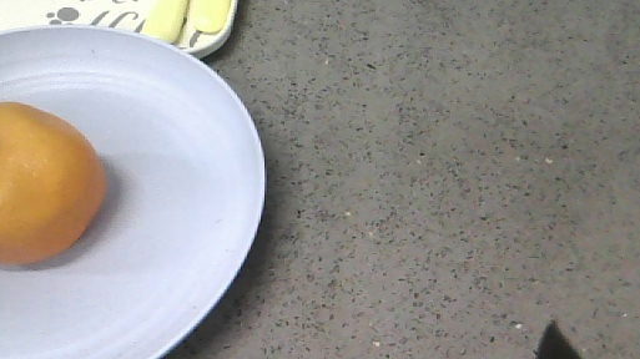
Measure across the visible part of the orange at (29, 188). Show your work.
Real span ≈ 7.2 cm
Opposite edges: (29, 105), (29, 263)
Span in the image = 263 − 105 = 158 px
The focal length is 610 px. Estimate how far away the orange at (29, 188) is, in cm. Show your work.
Distance = focal length × real span ÷ span in the image = 610 × 7.2 ÷ 158 = 27.8 cm
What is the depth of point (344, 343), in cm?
28.5
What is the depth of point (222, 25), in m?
0.38
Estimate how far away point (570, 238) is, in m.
0.32
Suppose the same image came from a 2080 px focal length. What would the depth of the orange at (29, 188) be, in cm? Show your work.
Distance = focal length × real span ÷ span in the image = 2080 × 7.2 ÷ 158 = 94.8 cm
